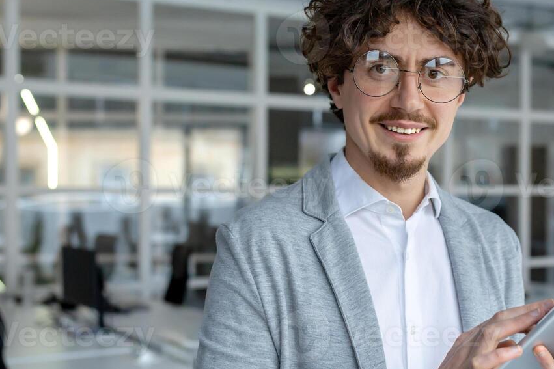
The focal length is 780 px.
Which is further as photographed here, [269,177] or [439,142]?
[269,177]

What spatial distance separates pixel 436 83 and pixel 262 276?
16.4 inches

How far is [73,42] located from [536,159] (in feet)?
17.6

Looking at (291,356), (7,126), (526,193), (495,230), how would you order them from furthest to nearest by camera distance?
(526,193)
(7,126)
(495,230)
(291,356)

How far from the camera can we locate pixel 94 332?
5.05 meters

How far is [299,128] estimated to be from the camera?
25.3ft

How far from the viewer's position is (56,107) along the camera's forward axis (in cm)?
671

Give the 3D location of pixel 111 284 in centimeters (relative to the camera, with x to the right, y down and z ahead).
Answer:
(-142, 87, 692)

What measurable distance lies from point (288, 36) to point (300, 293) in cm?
663

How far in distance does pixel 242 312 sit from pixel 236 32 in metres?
6.54

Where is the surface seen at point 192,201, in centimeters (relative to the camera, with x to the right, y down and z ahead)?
(-76, 16, 722)

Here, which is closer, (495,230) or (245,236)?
(245,236)

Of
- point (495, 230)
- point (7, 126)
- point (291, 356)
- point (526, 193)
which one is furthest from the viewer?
point (526, 193)

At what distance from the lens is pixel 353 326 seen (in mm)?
1188

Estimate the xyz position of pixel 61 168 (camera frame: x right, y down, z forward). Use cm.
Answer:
(-180, -13, 678)

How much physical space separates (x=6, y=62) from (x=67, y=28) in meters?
0.61

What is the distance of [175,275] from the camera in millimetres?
6165

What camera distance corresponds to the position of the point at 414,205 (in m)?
1.38

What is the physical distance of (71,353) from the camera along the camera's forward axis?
4517 millimetres

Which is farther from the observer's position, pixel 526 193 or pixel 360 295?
pixel 526 193

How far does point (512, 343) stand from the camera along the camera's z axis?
0.98 metres

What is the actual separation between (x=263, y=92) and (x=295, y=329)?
252 inches

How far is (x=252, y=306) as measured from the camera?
1170mm
